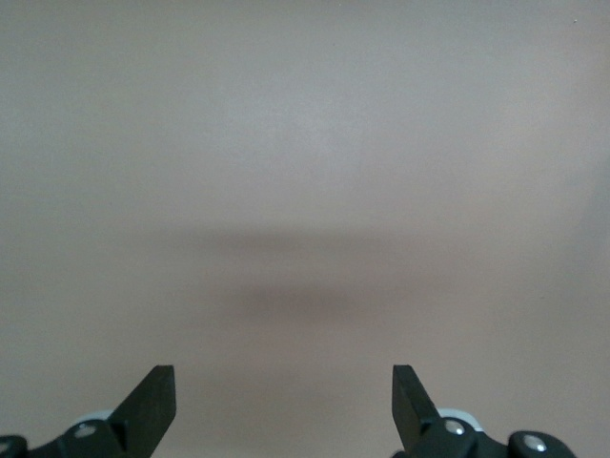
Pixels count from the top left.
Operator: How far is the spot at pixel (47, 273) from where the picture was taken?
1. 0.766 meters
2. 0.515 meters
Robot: 2. 0.515 meters
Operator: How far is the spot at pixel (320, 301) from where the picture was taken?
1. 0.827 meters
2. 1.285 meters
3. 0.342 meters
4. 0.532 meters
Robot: 4. 0.532 meters
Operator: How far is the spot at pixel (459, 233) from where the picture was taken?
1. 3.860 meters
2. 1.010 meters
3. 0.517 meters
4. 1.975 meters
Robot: 3. 0.517 meters
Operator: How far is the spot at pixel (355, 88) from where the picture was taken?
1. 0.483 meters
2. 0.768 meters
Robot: 1. 0.483 meters
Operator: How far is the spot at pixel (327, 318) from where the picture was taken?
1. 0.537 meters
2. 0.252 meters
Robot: 1. 0.537 meters
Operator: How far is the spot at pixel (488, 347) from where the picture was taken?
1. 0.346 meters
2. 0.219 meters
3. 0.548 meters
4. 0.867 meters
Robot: 3. 0.548 meters
